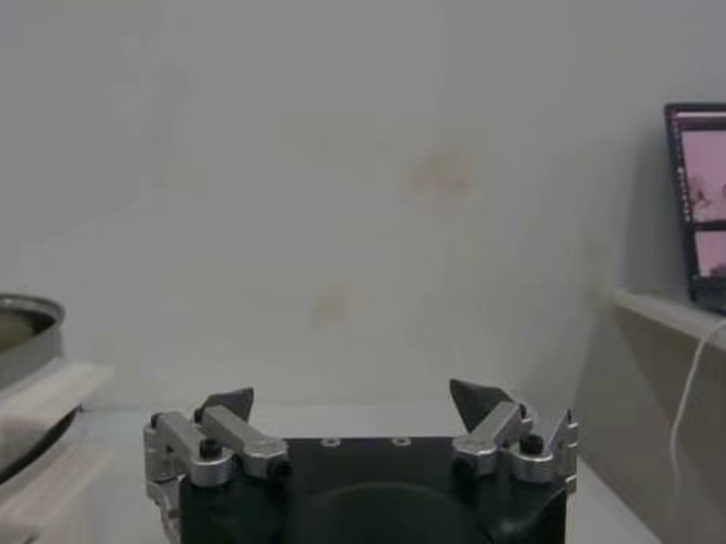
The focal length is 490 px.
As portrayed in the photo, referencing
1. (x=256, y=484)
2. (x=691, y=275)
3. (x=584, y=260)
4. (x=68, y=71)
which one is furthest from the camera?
(x=584, y=260)

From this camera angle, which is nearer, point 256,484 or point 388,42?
point 256,484

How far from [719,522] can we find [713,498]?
4.6 cm

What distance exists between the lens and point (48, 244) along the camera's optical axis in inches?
23.96

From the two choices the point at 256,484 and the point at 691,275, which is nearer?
the point at 256,484

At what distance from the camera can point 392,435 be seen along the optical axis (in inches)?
23.77

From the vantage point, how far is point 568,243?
0.693 metres

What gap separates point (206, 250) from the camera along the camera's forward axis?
62.7cm

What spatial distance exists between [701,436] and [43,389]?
881 millimetres

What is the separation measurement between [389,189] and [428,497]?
538 millimetres

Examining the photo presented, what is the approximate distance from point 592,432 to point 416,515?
0.730 m

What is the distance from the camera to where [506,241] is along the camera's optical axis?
0.680 metres

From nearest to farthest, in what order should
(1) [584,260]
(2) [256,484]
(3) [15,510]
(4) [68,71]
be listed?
(2) [256,484] → (3) [15,510] → (4) [68,71] → (1) [584,260]

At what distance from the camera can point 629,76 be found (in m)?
0.663

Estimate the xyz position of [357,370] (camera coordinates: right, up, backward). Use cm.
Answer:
(-0.9, -13.8, -68.2)

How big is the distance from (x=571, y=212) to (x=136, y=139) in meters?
0.580

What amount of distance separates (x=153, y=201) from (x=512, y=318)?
0.512 m

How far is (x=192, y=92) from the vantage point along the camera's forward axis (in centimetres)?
59.0

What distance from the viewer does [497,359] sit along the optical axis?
0.709m

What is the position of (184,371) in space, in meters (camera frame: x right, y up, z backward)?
(-0.246, -0.137, -0.651)

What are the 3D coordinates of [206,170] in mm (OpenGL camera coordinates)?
(-199, 128, -609)

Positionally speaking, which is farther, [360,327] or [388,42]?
[360,327]

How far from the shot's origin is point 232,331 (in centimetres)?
65.0
